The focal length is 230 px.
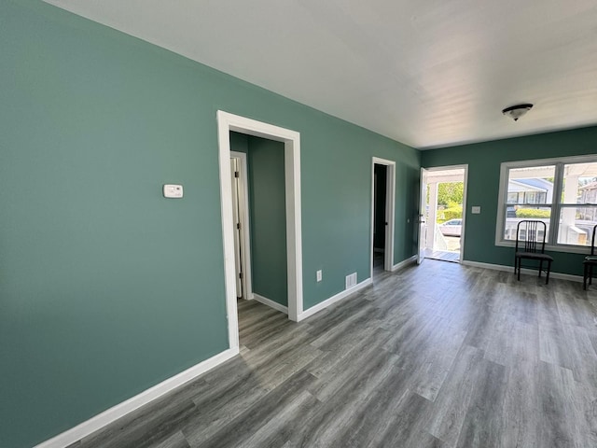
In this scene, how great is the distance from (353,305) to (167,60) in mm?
3311

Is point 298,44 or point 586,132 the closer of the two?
point 298,44

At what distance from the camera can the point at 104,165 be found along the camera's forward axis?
148 cm

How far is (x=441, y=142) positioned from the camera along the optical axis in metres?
4.79

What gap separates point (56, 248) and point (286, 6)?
1914mm

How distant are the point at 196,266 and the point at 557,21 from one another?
117 inches

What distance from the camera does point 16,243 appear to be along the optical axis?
1244 mm

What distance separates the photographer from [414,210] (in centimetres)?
549

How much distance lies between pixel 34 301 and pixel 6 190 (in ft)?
2.00

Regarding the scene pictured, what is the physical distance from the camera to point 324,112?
2.98 m

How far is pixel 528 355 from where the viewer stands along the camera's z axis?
219 cm

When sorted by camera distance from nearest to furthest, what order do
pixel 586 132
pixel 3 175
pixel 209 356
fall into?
pixel 3 175, pixel 209 356, pixel 586 132

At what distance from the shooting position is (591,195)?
3.90m

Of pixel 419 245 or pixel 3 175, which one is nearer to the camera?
pixel 3 175

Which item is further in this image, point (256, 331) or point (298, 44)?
point (256, 331)

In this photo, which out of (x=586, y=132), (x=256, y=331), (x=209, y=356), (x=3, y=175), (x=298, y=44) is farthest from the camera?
(x=586, y=132)

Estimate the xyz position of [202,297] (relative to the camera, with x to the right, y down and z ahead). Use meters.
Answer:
(-0.82, 0.62, 1.99)

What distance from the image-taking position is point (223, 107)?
2.02m

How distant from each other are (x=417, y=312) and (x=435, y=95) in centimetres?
259

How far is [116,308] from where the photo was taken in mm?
1561

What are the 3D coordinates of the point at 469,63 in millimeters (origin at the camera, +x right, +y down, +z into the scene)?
(1384, -1301, 1891)

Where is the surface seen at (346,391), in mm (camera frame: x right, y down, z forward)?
(374, 1302, 1818)

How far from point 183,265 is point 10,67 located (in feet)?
4.68
